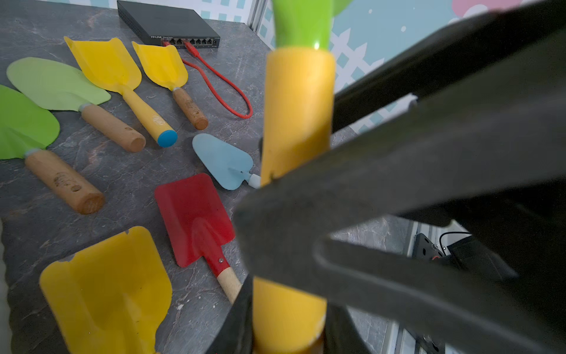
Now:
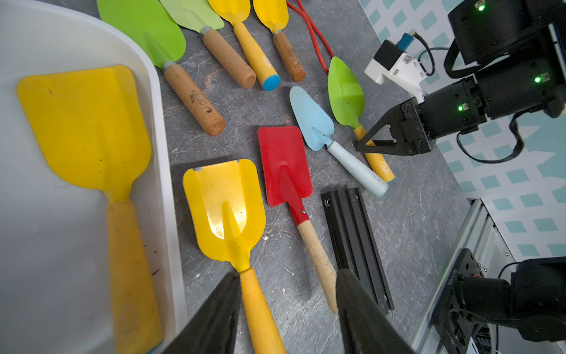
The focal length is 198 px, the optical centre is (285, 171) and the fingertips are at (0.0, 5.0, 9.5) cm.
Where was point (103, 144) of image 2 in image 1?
out of view
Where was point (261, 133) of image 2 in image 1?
[158, 191]
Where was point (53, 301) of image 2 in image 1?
out of view
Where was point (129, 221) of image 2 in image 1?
out of view
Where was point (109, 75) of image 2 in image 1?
out of view
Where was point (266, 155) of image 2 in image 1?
[168, 212]
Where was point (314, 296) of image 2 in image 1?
out of view
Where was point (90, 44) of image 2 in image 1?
out of view
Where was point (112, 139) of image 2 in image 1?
out of view
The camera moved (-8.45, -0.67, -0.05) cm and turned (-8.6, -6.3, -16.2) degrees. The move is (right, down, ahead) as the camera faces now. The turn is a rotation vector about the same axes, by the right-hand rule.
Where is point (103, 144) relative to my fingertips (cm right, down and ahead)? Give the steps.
Same point in image 1: out of view, so can't triangulate
Depth ~ 16.3 cm
Right of the camera ~ -15.1 cm
Down from the camera ~ -2.0 cm
Offset = (right, down, depth) - fingertips = (-15.1, -2.0, 16.3) - (0.0, 5.0, 9.5) = (-15.1, -7.0, 6.8) cm
Would closing now pinch that exact spot? no
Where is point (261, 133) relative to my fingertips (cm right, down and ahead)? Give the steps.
Same point in image 1: (158, 191)
Lens distortion: small
Without the rotation = (158, 191) rotated by (8.6, 6.3, 16.2) degrees = (189, 130)
Shift in x = 189 - 261 = -72 px
Pixels from centre = 189 - 285 = -96 px
Depth = (focal length * move right - pixels from centre * move ahead) / shift = (198 * (-8.45) - (-96) * (-0.05)) / (-72) = (-1673.1 - 4.8) / (-72) = -1677.9 / (-72) = 23.3 cm
Right of the camera ~ -2.8 cm
Down from the camera ~ -4.2 cm
Offset = (right, down, depth) - fingertips = (-2.8, -4.2, 23.3) - (0.0, 5.0, 9.5) = (-2.8, -9.2, 13.8) cm
Would closing now pinch that exact spot? no
